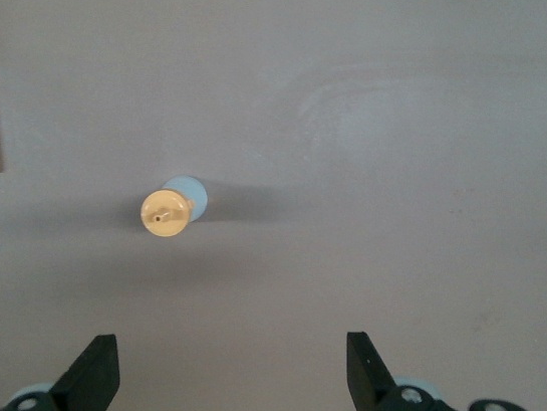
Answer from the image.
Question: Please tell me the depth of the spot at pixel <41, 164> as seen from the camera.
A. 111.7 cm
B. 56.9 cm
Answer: B. 56.9 cm

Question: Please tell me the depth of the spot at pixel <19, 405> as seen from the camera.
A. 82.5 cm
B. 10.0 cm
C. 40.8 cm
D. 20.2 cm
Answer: B. 10.0 cm

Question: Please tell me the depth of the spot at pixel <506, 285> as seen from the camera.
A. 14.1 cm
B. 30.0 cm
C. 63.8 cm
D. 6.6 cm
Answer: C. 63.8 cm

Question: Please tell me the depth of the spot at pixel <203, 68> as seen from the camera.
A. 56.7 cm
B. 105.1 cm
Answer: A. 56.7 cm

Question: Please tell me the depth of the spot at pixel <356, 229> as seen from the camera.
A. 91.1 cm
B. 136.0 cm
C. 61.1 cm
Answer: C. 61.1 cm

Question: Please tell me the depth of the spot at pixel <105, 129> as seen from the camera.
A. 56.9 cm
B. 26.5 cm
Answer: A. 56.9 cm

